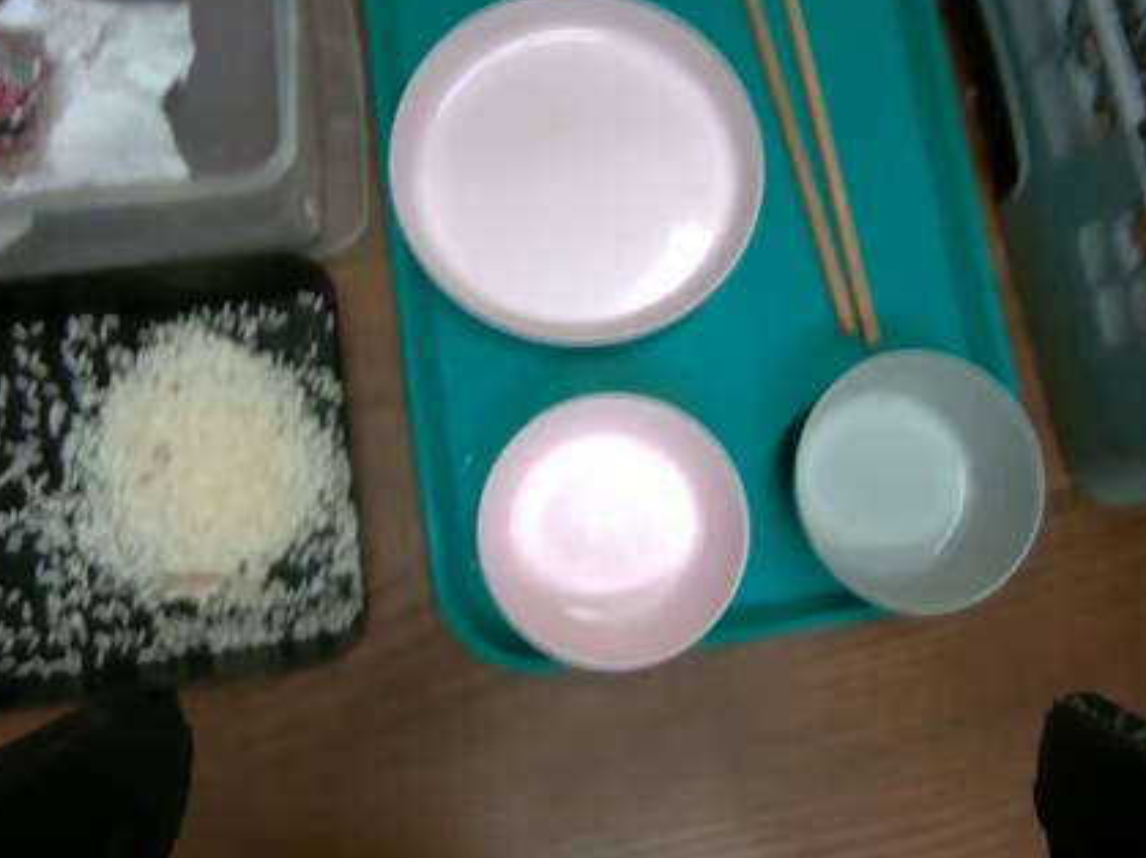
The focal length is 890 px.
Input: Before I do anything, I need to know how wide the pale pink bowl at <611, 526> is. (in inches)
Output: 4.7 in
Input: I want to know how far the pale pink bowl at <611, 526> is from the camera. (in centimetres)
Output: 43.4 cm
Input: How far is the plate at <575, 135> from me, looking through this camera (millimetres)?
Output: 461 mm
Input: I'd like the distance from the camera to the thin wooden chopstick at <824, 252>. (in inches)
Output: 18.3 in
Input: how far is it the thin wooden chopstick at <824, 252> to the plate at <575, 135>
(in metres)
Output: 0.143 m
